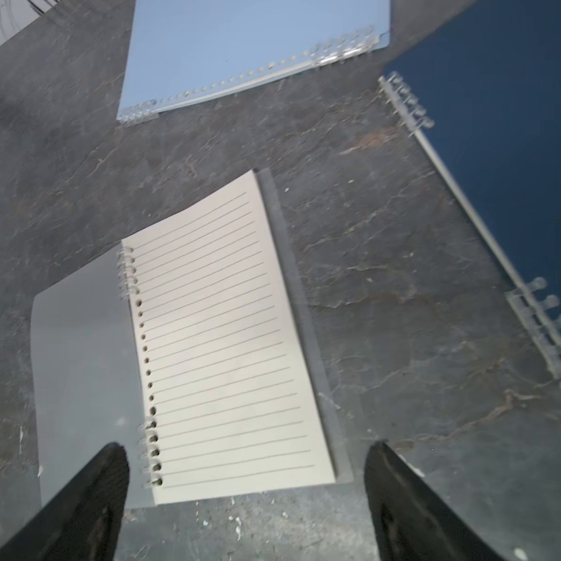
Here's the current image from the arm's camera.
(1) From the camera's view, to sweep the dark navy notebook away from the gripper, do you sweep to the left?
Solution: no
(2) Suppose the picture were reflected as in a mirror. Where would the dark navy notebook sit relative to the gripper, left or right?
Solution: left
